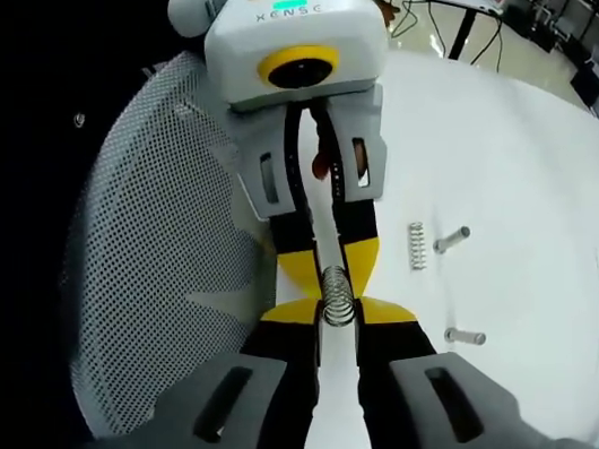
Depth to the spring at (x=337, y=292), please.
Roughly 4.8 inches
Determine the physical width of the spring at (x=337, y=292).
Roughly 0.6 inches
